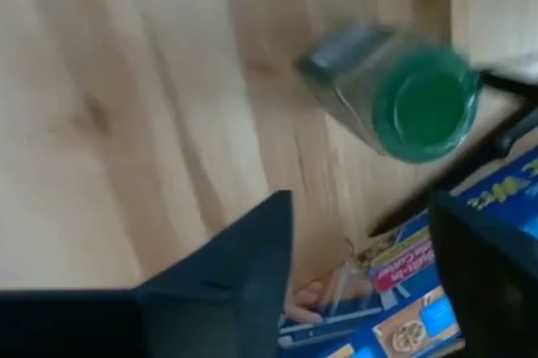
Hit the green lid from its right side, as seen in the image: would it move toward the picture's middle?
Yes
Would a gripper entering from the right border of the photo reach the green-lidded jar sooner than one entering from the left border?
Yes
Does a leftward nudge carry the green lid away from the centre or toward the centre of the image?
Toward the centre
